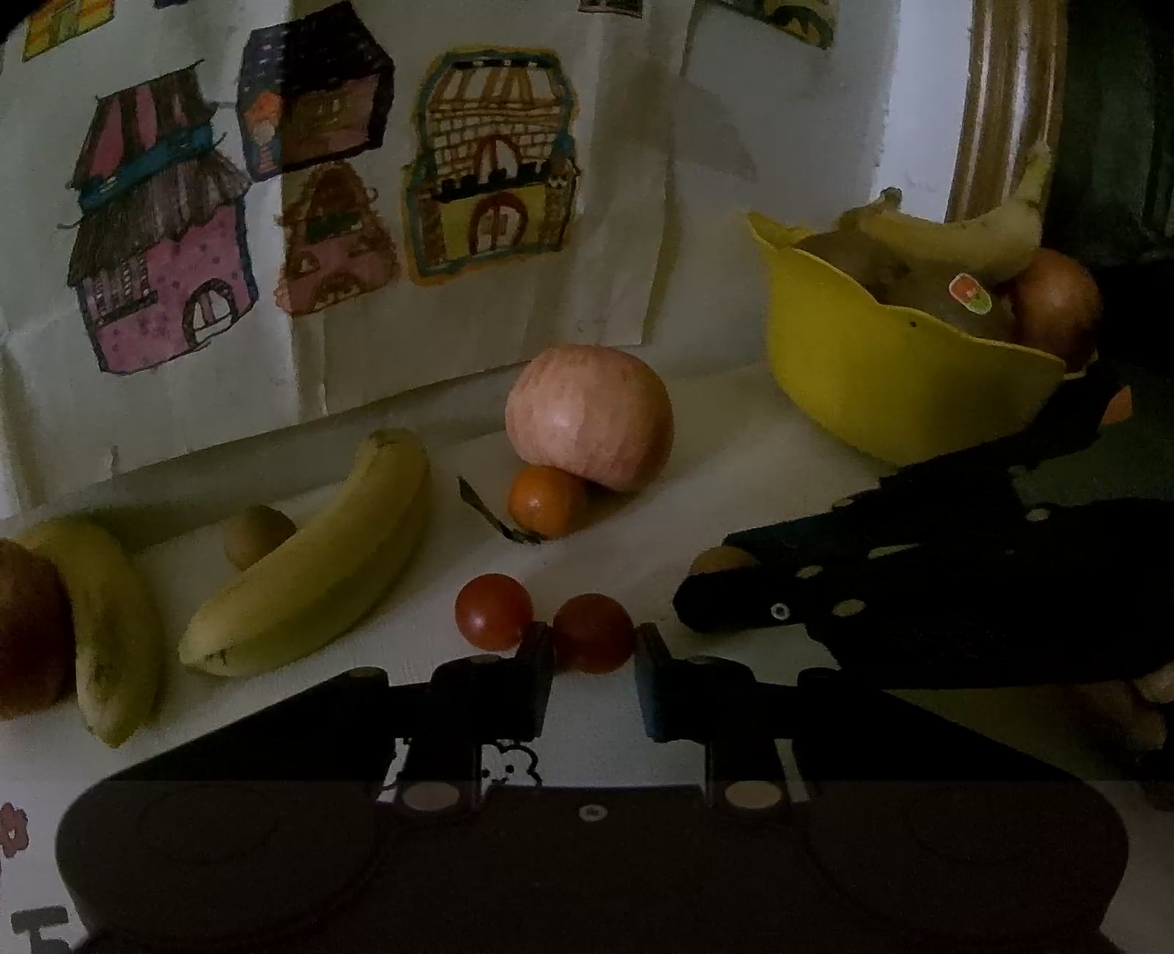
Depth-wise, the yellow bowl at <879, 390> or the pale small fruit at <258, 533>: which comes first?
pale small fruit
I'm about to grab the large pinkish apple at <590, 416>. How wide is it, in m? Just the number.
0.066
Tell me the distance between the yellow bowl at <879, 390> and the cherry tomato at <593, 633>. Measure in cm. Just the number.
17.8
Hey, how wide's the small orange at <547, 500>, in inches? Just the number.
1.2
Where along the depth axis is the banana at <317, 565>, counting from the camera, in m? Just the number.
0.158
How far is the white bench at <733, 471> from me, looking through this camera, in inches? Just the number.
10.2
